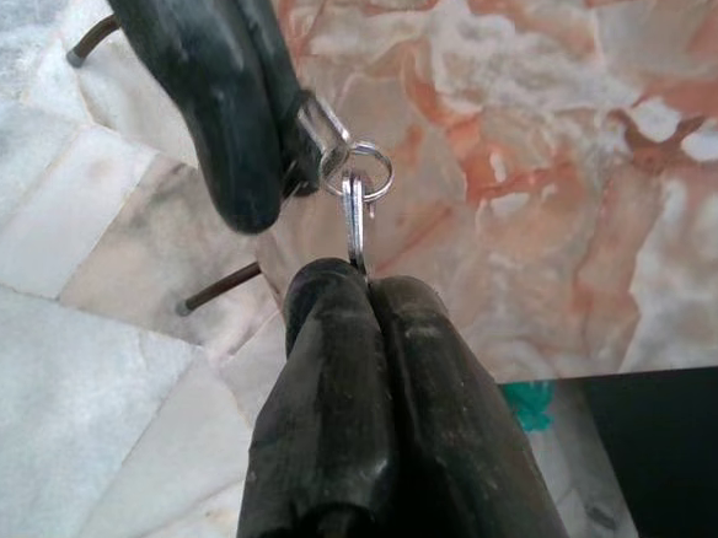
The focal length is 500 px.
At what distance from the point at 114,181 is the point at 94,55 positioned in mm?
230

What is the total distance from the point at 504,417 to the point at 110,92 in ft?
3.154

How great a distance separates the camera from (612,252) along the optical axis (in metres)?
0.342

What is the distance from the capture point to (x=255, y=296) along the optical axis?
90.1 cm

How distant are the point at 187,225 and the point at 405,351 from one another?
0.863 metres

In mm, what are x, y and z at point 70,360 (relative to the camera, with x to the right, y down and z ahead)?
(-432, 137, 730)

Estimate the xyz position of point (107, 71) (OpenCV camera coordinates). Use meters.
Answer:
(-0.441, -0.345, 0.853)

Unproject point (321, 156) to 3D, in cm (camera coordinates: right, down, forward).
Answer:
(-0.8, -2.4, 10.6)

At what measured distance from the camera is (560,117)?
336mm

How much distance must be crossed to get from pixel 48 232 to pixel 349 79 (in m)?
0.570

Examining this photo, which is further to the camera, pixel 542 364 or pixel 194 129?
pixel 542 364

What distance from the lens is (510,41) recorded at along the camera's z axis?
0.342 m

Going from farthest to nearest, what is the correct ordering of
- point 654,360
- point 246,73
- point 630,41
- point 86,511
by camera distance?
point 86,511
point 654,360
point 630,41
point 246,73

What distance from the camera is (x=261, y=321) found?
0.896m

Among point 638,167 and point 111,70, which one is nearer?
point 638,167

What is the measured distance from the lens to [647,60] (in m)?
0.292

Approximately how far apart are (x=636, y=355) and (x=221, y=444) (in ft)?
2.175

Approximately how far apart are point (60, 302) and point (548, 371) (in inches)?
27.30

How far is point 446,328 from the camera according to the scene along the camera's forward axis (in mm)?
71

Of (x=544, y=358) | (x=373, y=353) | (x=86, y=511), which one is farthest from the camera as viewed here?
(x=86, y=511)

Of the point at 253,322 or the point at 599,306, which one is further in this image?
the point at 253,322

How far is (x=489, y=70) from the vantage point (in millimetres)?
359

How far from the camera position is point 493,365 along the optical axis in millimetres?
449
